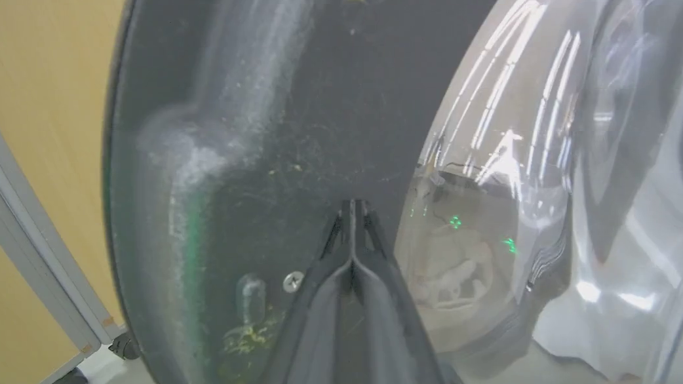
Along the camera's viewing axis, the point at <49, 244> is 47.6cm out.
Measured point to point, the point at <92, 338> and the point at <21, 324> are 11.6cm apart.
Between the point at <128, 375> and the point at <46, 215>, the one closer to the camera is the point at <46, 215>.
